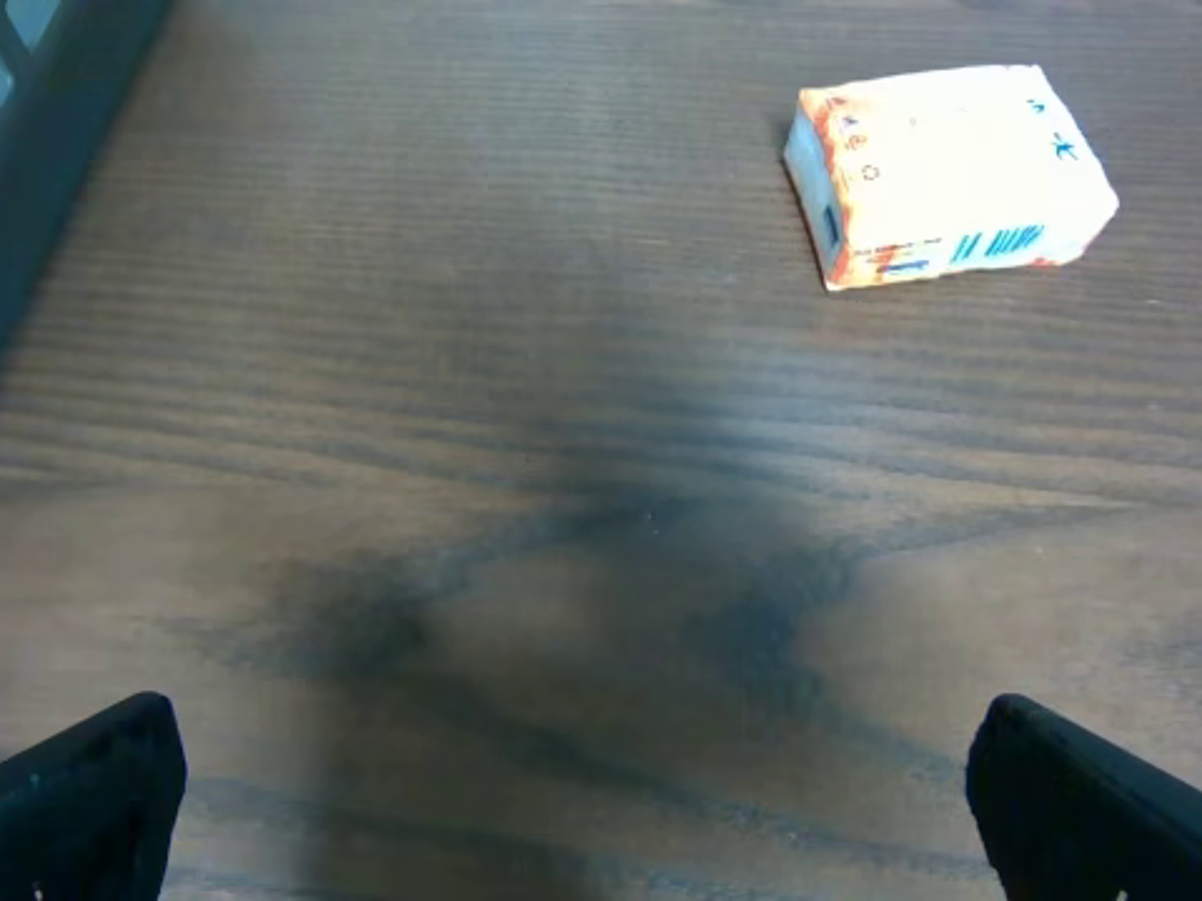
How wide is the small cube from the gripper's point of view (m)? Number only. 0.075
